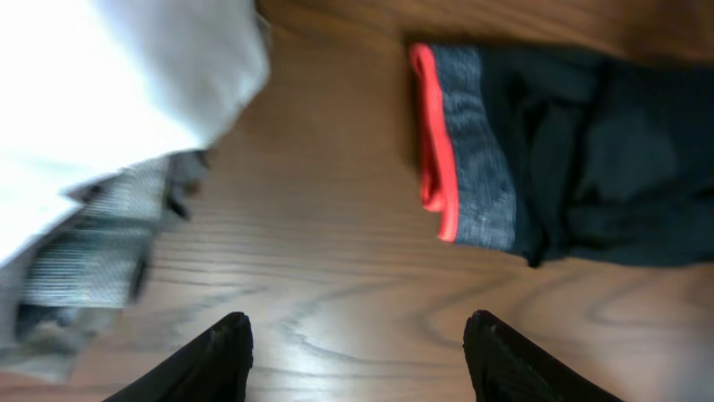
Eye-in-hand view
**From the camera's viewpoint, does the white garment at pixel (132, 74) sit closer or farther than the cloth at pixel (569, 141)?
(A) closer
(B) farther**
(A)

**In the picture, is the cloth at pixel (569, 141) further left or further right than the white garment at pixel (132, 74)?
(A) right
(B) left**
(A)

